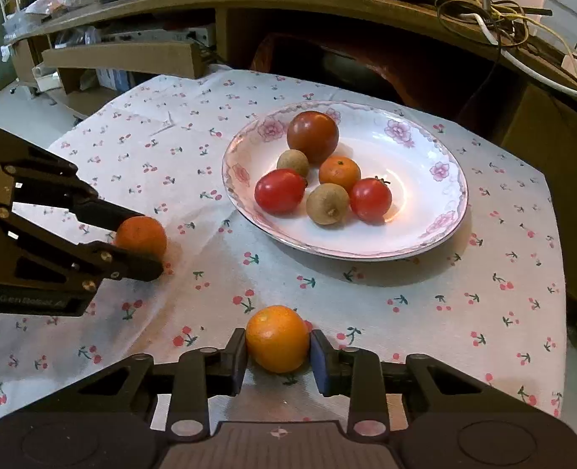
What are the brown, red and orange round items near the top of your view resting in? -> They are in a white oval dish with a pink floral pattern.
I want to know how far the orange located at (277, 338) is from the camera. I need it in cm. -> Roughly 12.6 centimetres from the viewpoint.
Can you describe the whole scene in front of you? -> A table with a white, red-flowered cloth holds an oval dish of small round fruit or vegetables in red, orange and brown. Black gripper jaws at the bottom have a small orange fruit between them, and another black gripper at the left has a similar orange item at its tips. Wooden furniture and some cables are visible behind the table.
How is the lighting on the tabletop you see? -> Soft and fairly even
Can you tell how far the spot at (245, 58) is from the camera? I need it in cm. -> Estimated at 43.0 centimetres.
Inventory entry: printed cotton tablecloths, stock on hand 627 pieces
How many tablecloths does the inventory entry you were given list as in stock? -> 627 pieces
